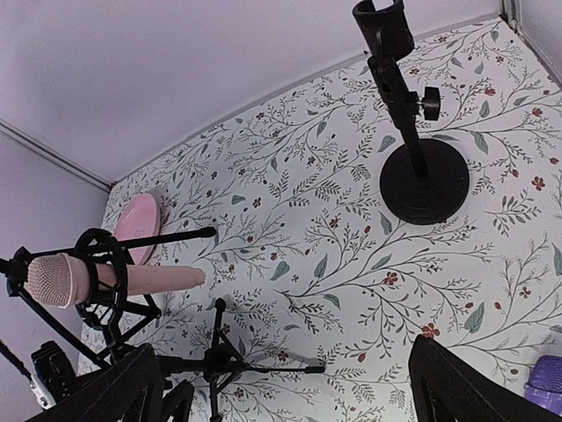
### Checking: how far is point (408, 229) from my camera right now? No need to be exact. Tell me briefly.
Close to 32cm.

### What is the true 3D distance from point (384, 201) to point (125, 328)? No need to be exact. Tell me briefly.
It comes to 56cm.

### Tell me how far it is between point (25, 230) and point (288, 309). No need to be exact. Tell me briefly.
They're about 79cm apart.

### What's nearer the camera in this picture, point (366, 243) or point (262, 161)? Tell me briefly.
That's point (366, 243).

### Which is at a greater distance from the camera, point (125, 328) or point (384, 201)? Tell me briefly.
The farther one is point (125, 328).

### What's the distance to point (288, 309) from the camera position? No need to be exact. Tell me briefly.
It's about 37cm away.

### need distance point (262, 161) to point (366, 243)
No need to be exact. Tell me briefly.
Looks like 24cm.

